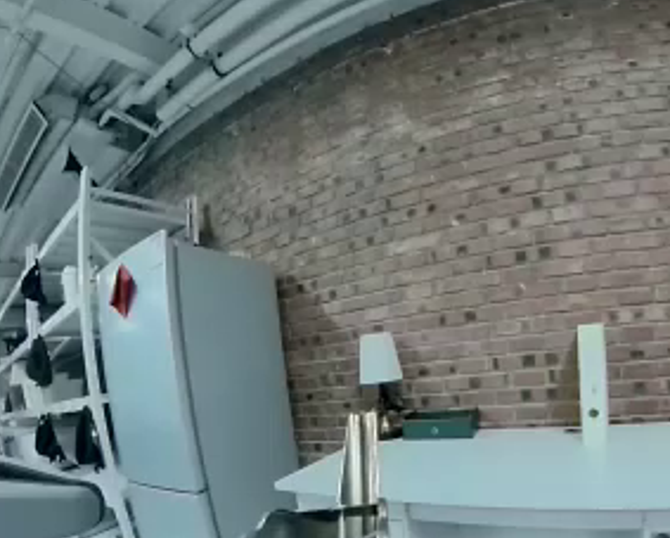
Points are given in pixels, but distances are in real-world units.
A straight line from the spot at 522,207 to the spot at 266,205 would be 1.155m long.
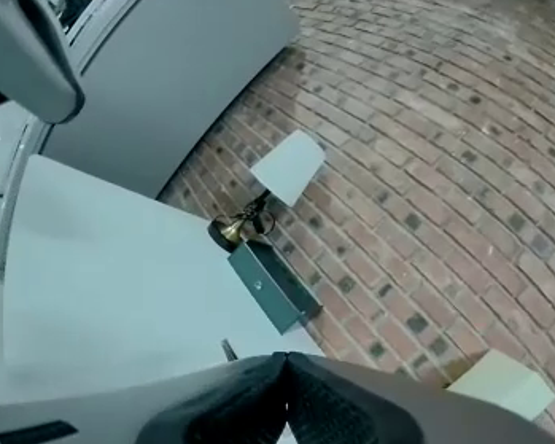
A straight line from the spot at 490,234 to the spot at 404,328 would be 0.313m long.
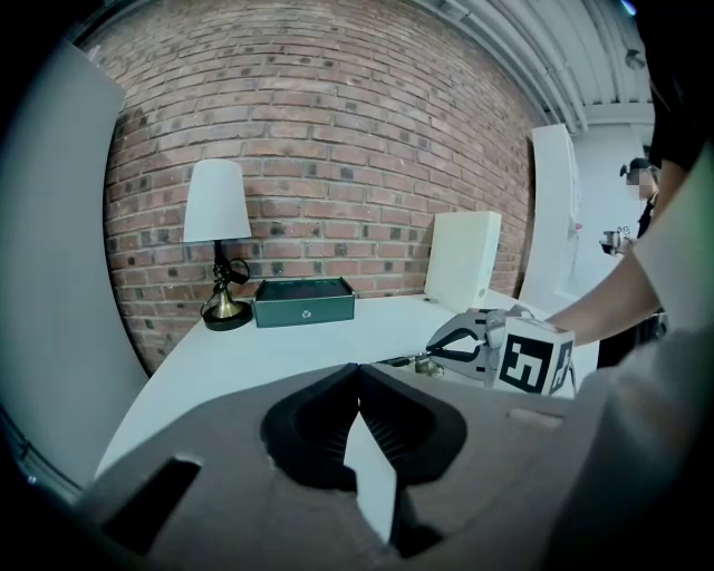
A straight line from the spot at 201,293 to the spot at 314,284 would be 0.366m long.
